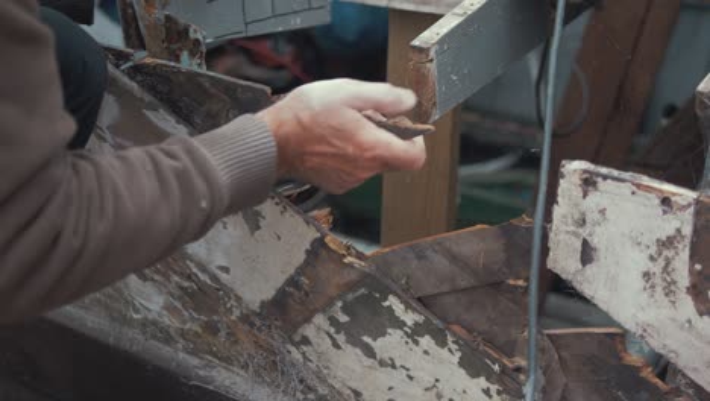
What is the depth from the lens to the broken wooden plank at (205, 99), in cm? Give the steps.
Opposite edges: (120, 68), (267, 106)
Actual size across the line of sight ≈ 35.4 cm
Size in pixels = √((267 - 120)² + (106 - 68)²) = 152 px
Focal length ≈ 790 px
Distance = focal length × actual size / size in pixels = 790 × 35.4 / 152 = 184.0 cm
